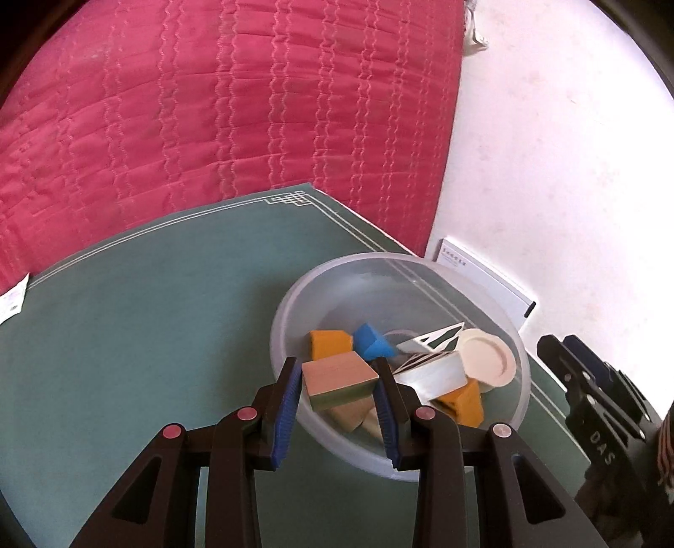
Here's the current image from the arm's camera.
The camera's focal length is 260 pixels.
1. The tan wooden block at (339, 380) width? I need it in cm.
3.3 cm
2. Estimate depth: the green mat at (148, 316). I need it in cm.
21.8 cm
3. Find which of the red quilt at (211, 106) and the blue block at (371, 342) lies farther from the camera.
The red quilt
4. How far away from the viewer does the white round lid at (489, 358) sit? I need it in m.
0.197 m
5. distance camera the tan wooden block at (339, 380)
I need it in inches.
4.4 in
